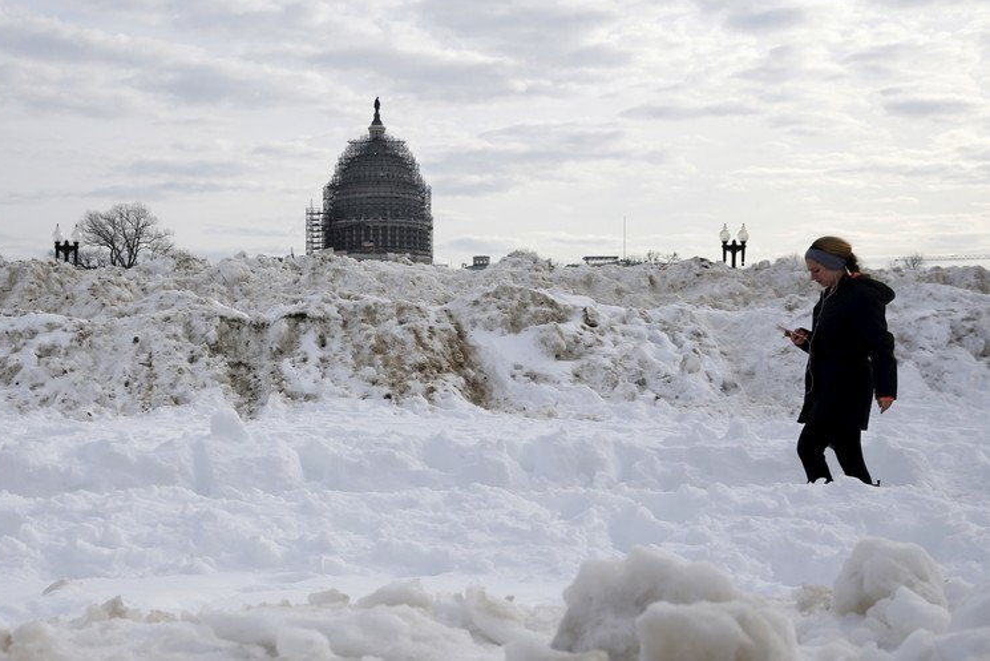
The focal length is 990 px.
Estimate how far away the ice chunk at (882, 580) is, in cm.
284.6
